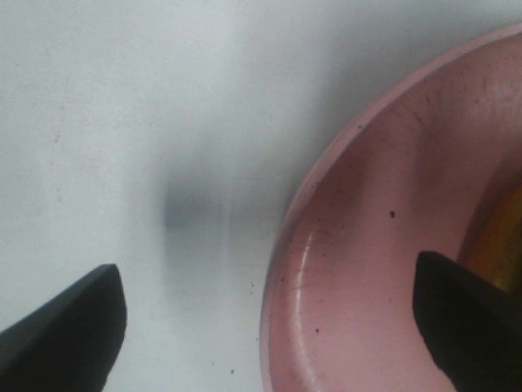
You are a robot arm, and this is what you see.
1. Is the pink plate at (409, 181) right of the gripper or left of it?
The side of the gripper that the pink plate at (409, 181) is on is the right.
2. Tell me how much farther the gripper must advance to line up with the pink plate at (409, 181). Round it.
Only counting the approach direction, the pink plate at (409, 181) is forward of the fingertip plane by 4 centimetres.
